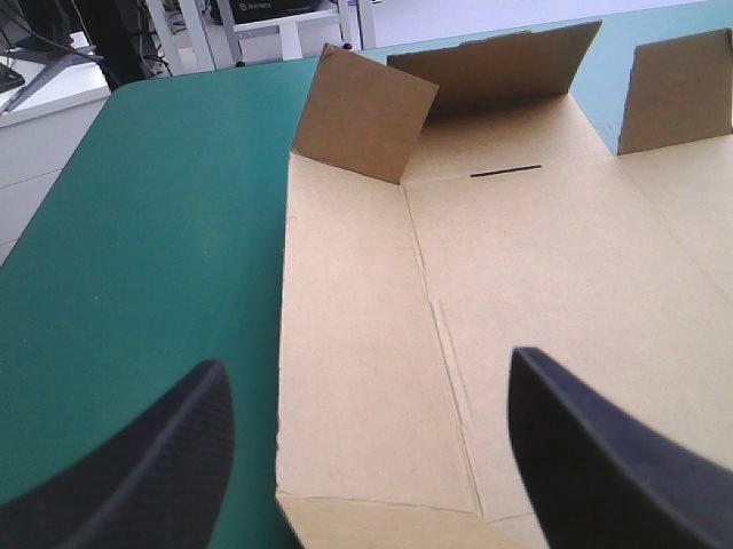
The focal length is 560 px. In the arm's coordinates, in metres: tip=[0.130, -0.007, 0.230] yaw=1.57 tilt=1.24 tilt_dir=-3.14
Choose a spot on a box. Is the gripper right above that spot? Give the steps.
Box: pixel (540, 262)
Where the gripper would land: below the picture
Error right in the picture ≈ 0.120 m
Error up in the picture ≈ 0.214 m
Picture right, in the arm's axes = (cos(yaw), sin(yaw)) = (cos(1.57), sin(1.57)) = (0.001, 1.000)
Picture up, in the arm's axes = (-sin(yaw), cos(yaw)) = (-1.000, 0.001)
Move = error right × picture right + error up × picture up = 0.120 × (0.001, 1.000) + 0.214 × (-1.000, 0.001) = (-0.214, 0.120) m
Goal = tip + move = (0.130, -0.007) + (-0.214, 0.120) = (-0.084, 0.113) m
Length of the move = √((-0.214)² + 0.120²) = 0.245 m
Lined up (within 0.02 m)? 0.245 ≥ 0.02, so no
